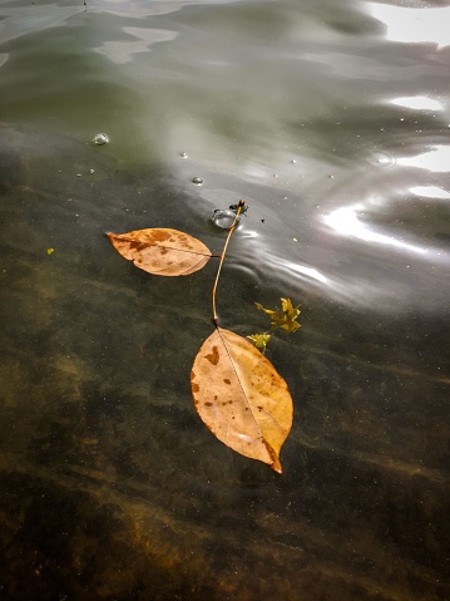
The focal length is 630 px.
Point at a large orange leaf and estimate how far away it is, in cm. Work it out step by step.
Pixel: (242, 397)
Edge pixels: (209, 336), (281, 472)
Size in pixels = √((281 - 209)² + (472 - 336)²) = 154 px
Physical size ≈ 8.0 cm
Depth = focal length · physical size / size in pixels = 630 · 8.0 / 154 = 32.7 cm
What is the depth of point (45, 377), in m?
0.336
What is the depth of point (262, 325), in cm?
35.4
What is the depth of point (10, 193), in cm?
40.8
